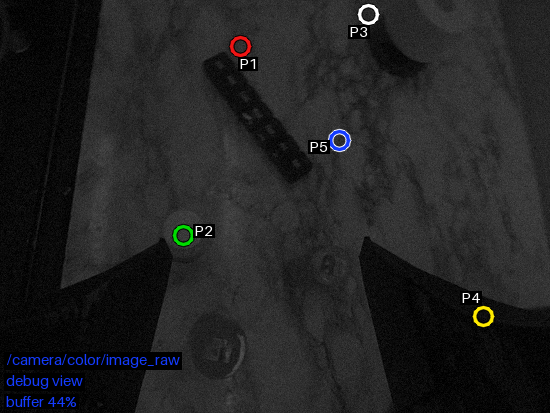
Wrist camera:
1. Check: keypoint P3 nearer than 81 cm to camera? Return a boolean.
True
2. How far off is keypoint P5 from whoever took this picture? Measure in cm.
~49.5 cm.
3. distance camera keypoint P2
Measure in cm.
~32.2 cm.
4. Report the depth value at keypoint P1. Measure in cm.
~49.2 cm.
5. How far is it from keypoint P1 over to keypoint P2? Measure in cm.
~31.5 cm.
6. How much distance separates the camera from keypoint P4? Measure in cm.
~6.9 cm.
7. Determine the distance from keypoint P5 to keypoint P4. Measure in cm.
~44.6 cm.
